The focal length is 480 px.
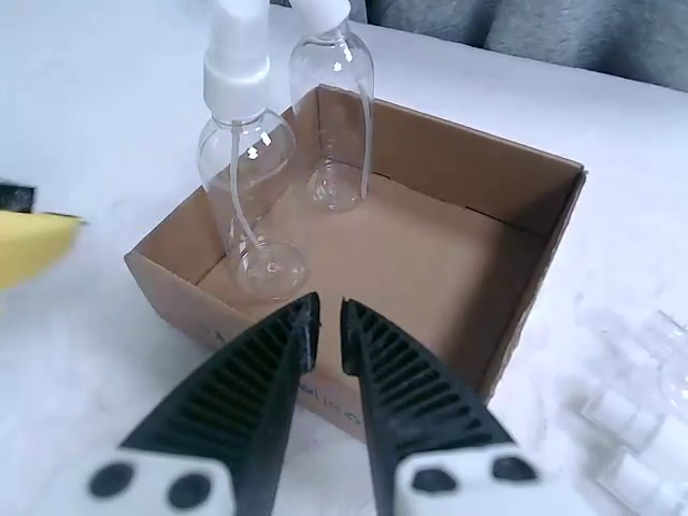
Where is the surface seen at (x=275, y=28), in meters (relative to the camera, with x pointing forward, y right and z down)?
(0.501, -0.081, -0.236)

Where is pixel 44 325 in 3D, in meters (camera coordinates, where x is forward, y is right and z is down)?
(0.264, -0.168, 0.036)

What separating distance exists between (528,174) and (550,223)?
3.3 centimetres

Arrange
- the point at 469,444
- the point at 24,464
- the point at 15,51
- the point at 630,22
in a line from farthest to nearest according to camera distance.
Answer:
the point at 15,51
the point at 630,22
the point at 24,464
the point at 469,444

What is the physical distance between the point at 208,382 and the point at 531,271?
218 mm

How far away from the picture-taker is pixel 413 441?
0.280 ft

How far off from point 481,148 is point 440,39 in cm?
22.4

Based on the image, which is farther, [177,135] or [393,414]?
[177,135]

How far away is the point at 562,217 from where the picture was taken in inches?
9.53

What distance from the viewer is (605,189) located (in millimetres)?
322

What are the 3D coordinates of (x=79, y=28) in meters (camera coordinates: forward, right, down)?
(0.519, -0.295, -0.246)

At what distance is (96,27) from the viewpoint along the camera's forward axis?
1.700ft

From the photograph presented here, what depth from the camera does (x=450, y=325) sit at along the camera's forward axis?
0.827ft

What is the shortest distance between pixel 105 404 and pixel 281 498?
9.8 cm

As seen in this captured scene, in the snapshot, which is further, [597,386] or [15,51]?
[15,51]

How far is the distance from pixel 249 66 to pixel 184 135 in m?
0.23

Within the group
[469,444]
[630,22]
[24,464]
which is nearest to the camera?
[469,444]

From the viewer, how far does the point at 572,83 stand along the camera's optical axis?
0.41 m

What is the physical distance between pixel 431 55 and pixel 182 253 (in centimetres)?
32.1

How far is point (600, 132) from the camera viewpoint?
365 mm

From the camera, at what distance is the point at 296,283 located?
27.1cm

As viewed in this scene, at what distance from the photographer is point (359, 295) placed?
0.871ft

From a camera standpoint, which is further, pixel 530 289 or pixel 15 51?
pixel 15 51
